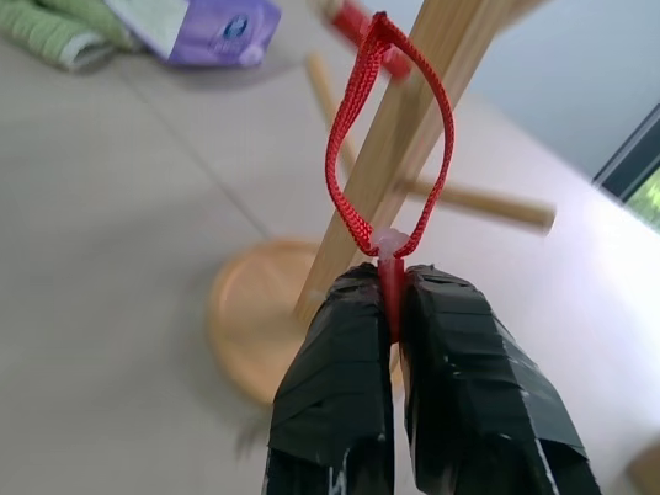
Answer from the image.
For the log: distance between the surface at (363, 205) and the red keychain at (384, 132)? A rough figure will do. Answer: Estimated: 4 cm.
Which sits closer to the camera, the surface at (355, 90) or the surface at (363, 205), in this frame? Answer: The surface at (355, 90), it seems.
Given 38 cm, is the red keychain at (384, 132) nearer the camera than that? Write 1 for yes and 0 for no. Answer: 1
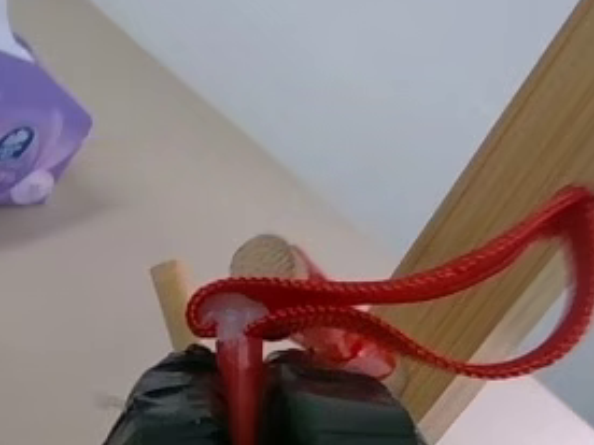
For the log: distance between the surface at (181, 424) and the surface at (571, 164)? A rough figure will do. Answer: Estimated: 10 cm.
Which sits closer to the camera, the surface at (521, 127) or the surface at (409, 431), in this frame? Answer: The surface at (409, 431), it seems.
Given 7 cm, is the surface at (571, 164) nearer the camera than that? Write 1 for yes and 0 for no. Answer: 0
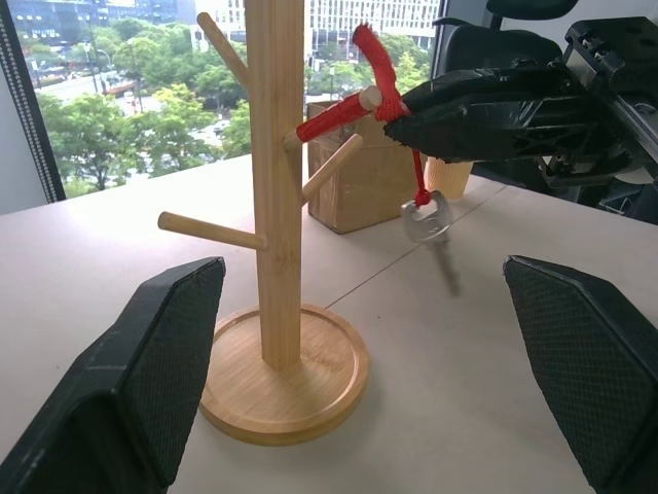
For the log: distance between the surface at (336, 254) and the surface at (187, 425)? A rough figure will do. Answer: Estimated: 38 cm.
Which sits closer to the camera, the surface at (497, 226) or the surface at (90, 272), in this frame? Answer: The surface at (90, 272), it seems.
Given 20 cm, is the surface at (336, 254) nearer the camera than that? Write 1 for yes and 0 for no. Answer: 0
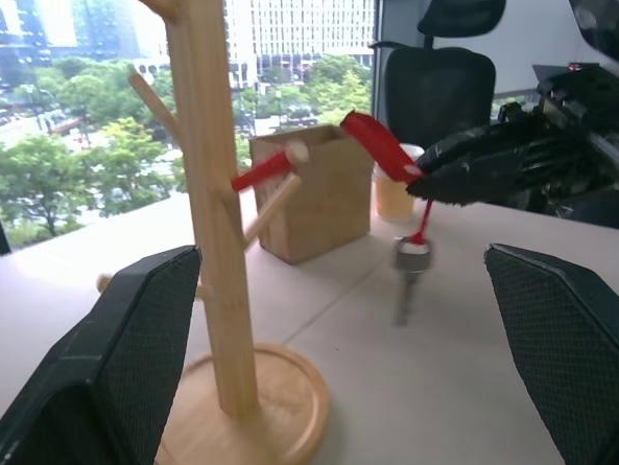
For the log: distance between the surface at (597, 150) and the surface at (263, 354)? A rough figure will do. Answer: Estimated: 26 cm.
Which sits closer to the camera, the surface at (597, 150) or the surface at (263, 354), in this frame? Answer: The surface at (597, 150), it seems.
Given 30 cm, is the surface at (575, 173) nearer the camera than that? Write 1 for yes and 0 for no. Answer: 1
